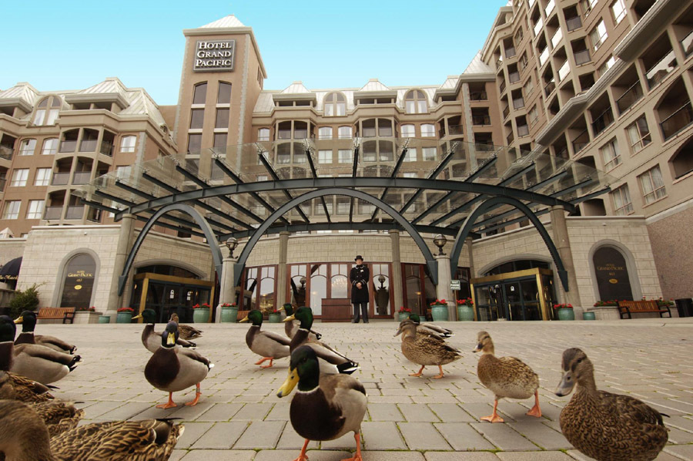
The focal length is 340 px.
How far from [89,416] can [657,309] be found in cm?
2366

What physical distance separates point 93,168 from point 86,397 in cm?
3526

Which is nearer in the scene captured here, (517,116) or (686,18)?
(686,18)

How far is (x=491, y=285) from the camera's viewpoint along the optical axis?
74.9 feet

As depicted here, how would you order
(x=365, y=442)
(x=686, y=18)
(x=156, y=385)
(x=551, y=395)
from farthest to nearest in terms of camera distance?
(x=686, y=18) > (x=551, y=395) > (x=156, y=385) > (x=365, y=442)

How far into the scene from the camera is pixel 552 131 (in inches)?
1165

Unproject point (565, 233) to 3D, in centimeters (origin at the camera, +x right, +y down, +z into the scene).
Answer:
(1265, 16, 1972)

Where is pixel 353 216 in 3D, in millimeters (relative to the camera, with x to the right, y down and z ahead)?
(489, -952, 22828)

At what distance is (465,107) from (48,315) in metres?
39.3

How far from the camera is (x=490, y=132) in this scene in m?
37.3

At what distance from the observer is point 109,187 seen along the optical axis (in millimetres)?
17406

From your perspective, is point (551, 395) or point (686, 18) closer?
point (551, 395)

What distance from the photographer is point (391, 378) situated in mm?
4527

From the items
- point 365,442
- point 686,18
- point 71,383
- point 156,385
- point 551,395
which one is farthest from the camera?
point 686,18

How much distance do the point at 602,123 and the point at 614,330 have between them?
21.9m

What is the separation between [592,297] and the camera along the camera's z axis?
19.3 metres

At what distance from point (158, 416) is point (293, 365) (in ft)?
6.43

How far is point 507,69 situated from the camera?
36594 mm

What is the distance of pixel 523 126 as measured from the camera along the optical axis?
35.4 metres

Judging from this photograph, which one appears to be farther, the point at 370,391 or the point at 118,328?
the point at 118,328

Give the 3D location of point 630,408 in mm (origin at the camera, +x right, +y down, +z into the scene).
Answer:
(1588, 993, 1911)

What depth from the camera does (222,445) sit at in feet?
7.81

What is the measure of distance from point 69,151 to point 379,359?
3958cm
